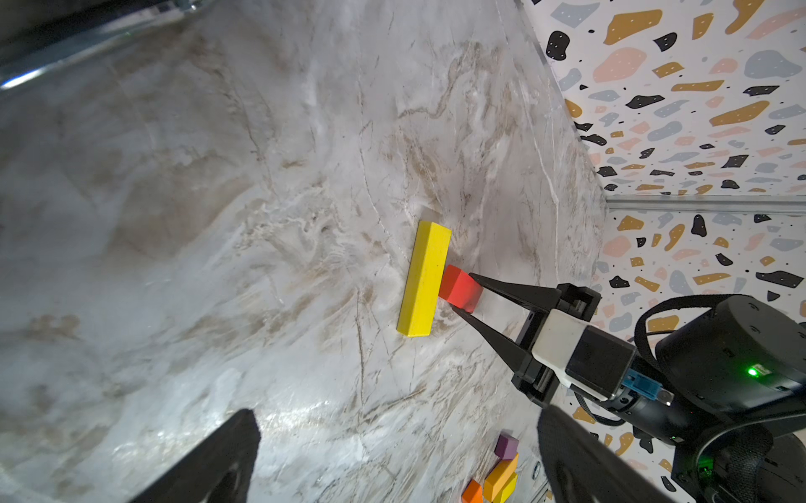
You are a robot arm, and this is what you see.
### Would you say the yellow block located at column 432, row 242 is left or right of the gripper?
right

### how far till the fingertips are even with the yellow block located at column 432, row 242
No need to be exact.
approx. 15 cm

